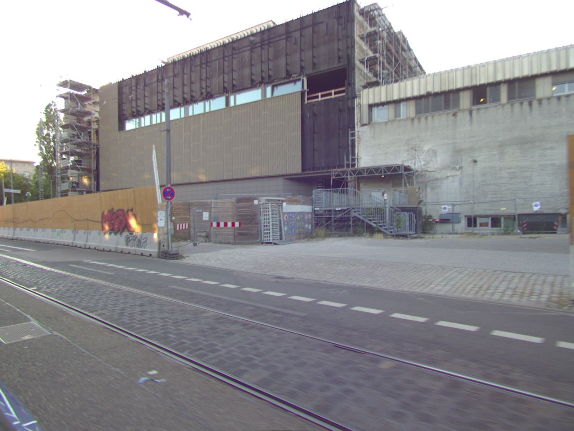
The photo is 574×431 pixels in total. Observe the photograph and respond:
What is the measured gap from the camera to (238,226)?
18.8 meters

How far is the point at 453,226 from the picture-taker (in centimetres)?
2619

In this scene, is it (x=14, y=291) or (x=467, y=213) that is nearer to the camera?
(x=14, y=291)

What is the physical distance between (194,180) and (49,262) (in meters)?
26.5

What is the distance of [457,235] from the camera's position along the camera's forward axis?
69.4ft

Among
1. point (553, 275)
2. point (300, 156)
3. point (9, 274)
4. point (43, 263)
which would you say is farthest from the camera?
point (300, 156)

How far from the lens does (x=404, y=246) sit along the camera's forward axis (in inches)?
637

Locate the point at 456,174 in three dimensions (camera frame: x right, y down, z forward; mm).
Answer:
(12320, -2873, 26077)

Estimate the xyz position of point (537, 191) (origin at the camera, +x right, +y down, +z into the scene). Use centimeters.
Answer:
(1639, -149, 2357)

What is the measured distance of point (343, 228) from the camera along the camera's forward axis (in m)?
26.1

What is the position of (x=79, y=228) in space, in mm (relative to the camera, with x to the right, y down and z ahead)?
(-12324, 741, 21145)

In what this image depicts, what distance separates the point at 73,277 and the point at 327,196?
17544 millimetres

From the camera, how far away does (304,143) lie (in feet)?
107

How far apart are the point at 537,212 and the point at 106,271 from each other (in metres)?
25.3

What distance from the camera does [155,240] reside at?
15.3 m

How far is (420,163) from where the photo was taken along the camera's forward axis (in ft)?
89.5

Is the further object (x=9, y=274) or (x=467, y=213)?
(x=467, y=213)

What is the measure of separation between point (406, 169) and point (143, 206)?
18333 millimetres

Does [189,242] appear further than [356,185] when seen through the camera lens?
No

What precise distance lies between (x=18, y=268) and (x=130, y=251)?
16.6ft

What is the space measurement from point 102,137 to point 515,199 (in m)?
48.5

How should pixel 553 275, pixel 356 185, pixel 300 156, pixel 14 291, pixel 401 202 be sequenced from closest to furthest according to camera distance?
pixel 14 291 → pixel 553 275 → pixel 401 202 → pixel 356 185 → pixel 300 156

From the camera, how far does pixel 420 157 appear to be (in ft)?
89.8
